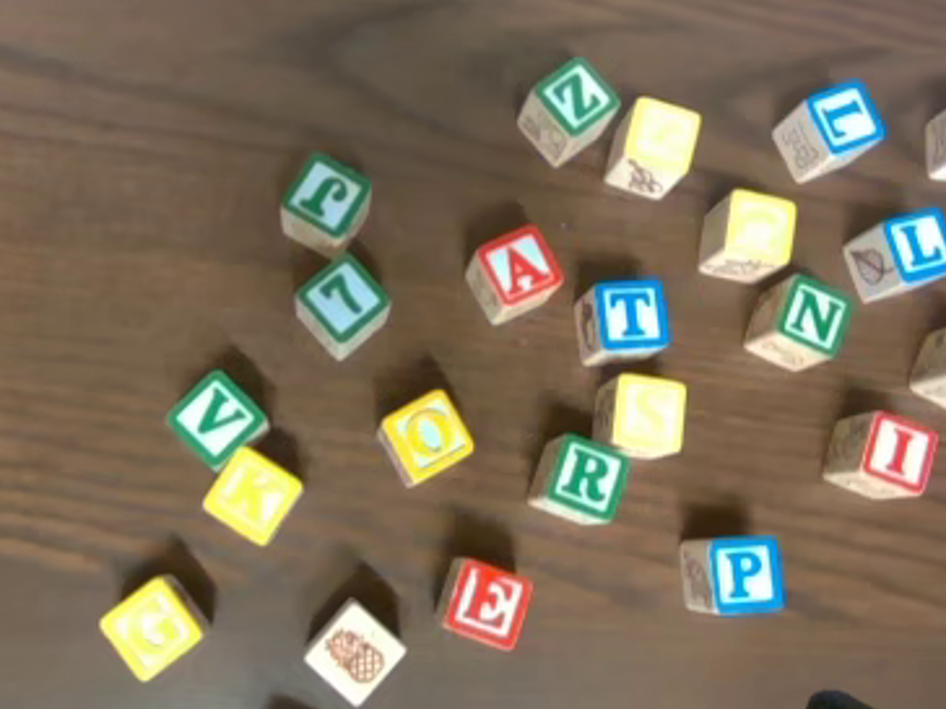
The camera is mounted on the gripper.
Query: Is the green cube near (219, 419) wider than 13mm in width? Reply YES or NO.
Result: YES.
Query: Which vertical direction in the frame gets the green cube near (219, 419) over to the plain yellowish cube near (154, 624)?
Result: Down.
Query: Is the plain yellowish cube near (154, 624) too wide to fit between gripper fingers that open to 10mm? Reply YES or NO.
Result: YES.
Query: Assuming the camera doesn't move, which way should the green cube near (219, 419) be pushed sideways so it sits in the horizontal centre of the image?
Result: Right.
